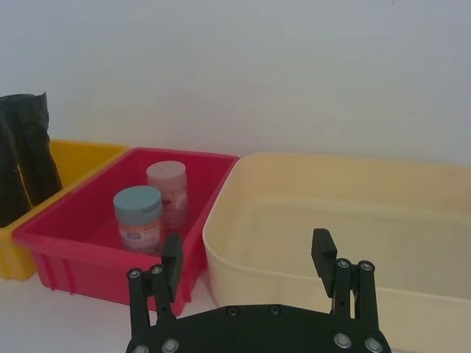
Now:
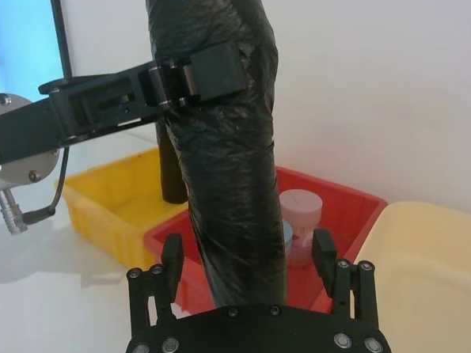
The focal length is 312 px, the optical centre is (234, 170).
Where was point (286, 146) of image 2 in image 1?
[148, 128]
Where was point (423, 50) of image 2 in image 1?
[240, 29]
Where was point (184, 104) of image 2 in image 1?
moved
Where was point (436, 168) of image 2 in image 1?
[270, 124]
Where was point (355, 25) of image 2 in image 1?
[184, 11]
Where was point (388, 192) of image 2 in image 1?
[240, 151]
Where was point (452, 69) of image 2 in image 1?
[263, 43]
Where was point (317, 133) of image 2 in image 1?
[173, 111]
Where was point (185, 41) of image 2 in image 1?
moved
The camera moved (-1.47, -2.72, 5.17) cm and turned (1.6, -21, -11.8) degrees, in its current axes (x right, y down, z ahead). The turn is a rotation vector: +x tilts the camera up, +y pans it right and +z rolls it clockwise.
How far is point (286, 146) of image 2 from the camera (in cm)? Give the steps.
Same point in image 1: (148, 128)
Lens distortion: small
With the camera's turn undone = (148, 128) rotated by (-1.6, 21, 11.8) degrees = (273, 133)
Parallax in x = 273 − 286 = -13 px
Pixels from centre = 273 − 234 = 39 px
Depth = (focal length × move right − pixels from centre × move ahead) ÷ parallax = (312 × (-1.47) − 39 × 5.17) ÷ (-13) = (-458.64 − 201.63) ÷ (-13) = -660.27 ÷ (-13) = 50.8 cm
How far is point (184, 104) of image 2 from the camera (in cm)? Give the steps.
Same point in image 1: it moved, so can't triangulate
Depth ≈ 13.1 cm
